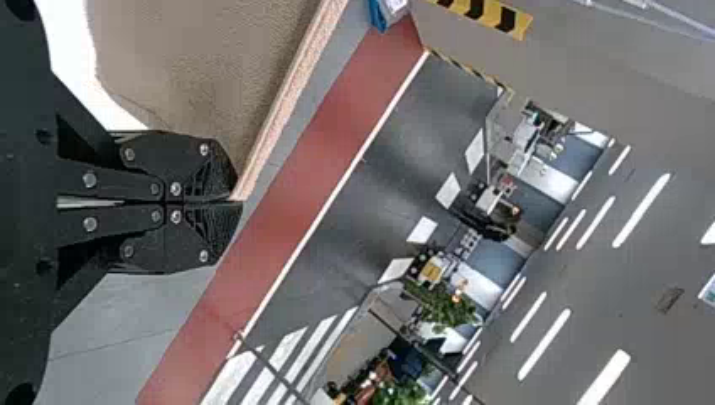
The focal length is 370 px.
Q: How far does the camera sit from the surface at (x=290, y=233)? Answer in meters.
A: 2.855 m, roughly.
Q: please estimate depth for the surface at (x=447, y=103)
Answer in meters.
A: That's 4.225 m.
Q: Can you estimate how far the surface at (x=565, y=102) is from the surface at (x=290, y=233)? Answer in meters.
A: Somewhere around 2.114 m.
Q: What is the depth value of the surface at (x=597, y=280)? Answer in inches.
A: It's roughly 206.6 in from the lens.
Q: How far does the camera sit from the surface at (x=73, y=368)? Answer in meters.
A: I'd estimate 1.802 m.
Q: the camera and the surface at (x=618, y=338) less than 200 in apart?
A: yes
